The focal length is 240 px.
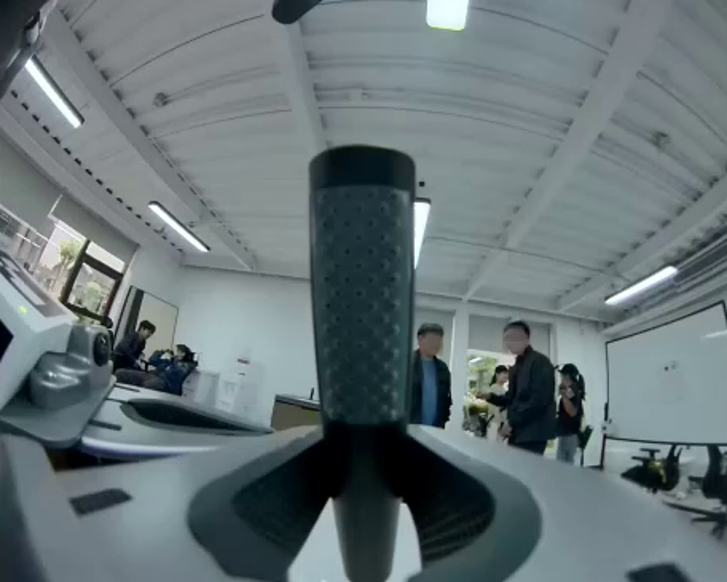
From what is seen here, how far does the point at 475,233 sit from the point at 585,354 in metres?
3.32

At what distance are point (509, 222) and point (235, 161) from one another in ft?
9.31

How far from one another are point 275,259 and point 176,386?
2449 mm

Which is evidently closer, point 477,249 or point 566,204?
point 566,204

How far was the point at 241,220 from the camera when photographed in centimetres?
302.0

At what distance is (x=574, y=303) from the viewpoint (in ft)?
9.79

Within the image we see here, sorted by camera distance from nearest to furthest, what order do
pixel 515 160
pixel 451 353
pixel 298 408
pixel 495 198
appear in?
pixel 515 160 → pixel 495 198 → pixel 298 408 → pixel 451 353

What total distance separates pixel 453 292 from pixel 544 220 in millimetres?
1811

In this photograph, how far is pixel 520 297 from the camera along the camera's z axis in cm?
355.6

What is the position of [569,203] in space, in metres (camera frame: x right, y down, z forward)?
(1.933, -0.857, 1.779)

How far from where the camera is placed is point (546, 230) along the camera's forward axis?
7.193 feet

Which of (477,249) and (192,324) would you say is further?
(192,324)

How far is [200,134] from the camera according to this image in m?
1.77

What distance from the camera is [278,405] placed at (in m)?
2.80

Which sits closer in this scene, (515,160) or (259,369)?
(515,160)

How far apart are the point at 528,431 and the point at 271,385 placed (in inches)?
133.14

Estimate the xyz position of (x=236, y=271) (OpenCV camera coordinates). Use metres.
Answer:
(-2.333, -0.368, 4.157)

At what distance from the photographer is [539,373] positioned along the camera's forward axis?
1.35 metres

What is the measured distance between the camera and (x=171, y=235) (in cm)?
360.5

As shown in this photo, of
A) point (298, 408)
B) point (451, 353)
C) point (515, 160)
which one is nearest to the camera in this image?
point (515, 160)

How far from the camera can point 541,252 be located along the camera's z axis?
2540mm

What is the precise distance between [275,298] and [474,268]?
318.0 cm

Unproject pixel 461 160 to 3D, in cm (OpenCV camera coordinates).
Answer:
(78.7, -107.2, 174.8)
